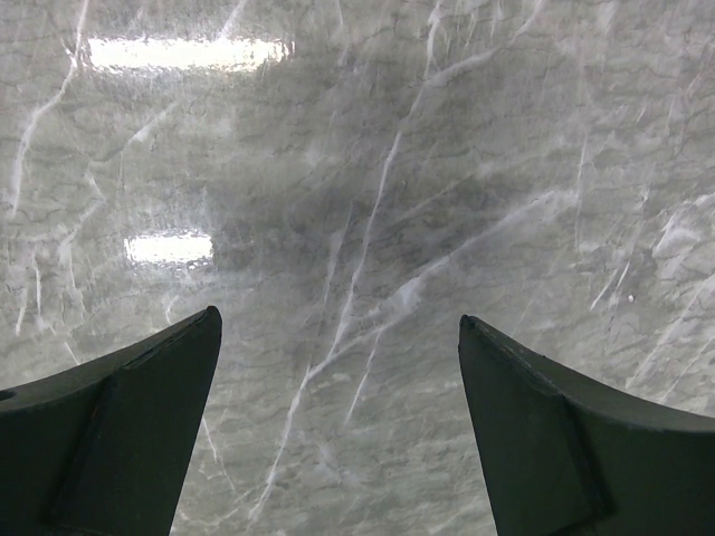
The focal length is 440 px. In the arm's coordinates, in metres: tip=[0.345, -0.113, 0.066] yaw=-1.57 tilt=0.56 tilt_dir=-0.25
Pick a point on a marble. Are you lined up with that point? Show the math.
Marble: at (351, 173)
Spot straight below the gripper: (326, 268)
Gap right in the picture ~ 0.011 m
Gap up in the picture ~ 0.043 m
Picture right, in the arm's axes = (cos(yaw), sin(yaw)) = (cos(-1.57), sin(-1.57)) = (0.001, -1.000)
Picture up, in the arm's axes = (-sin(yaw), cos(yaw)) = (1.000, 0.001)
Move = gap right * picture right + gap up * picture up = 0.011 * (0.001, -1.000) + 0.043 * (1.000, 0.001) = (0.043, -0.011) m
New position = tip + move = (0.345, -0.113) + (0.043, -0.011) = (0.388, -0.124) m
Distance to move = sqrt(0.043**2 + (-0.011)**2) = 0.044 m
Lined up (within 0.02 m)? 0.044 >= 0.02, so no
